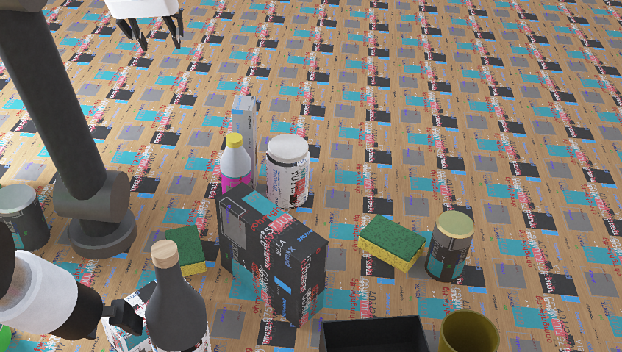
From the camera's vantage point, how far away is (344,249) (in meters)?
1.08

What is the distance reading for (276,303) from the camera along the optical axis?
0.95 meters

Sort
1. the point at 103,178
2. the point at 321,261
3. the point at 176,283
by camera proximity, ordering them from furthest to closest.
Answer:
the point at 103,178
the point at 321,261
the point at 176,283

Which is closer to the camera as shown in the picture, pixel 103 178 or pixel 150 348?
pixel 150 348

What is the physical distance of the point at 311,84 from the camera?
1518mm

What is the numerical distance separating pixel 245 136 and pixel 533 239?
0.59m

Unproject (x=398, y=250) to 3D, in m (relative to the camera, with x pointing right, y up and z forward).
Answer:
(0.157, -0.134, 1.035)

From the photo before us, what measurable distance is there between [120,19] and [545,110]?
1034 millimetres

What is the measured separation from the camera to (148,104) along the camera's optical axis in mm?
1417

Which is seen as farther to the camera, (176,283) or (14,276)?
(176,283)

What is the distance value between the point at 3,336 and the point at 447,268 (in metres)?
0.72

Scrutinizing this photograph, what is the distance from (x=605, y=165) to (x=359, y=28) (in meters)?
0.82

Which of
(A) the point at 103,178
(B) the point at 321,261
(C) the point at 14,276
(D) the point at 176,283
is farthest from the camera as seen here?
(A) the point at 103,178

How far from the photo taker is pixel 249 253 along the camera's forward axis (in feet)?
3.08

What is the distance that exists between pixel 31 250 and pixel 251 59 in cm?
79.9

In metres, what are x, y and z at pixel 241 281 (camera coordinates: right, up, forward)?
(-0.121, -0.183, 1.009)

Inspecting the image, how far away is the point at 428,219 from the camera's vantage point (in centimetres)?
115.0

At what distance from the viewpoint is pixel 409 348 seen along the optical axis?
0.92 metres

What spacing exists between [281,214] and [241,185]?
3.71 inches

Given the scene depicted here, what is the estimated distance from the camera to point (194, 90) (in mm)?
1475

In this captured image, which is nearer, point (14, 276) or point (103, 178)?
point (14, 276)

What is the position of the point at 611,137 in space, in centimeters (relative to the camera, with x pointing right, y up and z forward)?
(72.0, 9.3, 138.9)

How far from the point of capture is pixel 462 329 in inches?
34.24
